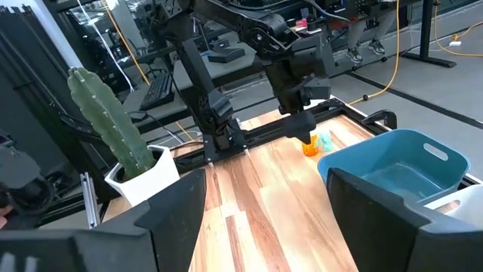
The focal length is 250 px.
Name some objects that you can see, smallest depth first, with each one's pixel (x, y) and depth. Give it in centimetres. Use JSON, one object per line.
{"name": "green cactus", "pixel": [96, 100], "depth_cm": 45.2}
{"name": "blue plastic bin", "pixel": [411, 165], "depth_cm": 47.3}
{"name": "white plant pot", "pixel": [136, 190], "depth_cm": 48.7}
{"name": "black keyboard", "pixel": [159, 93], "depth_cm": 116.2}

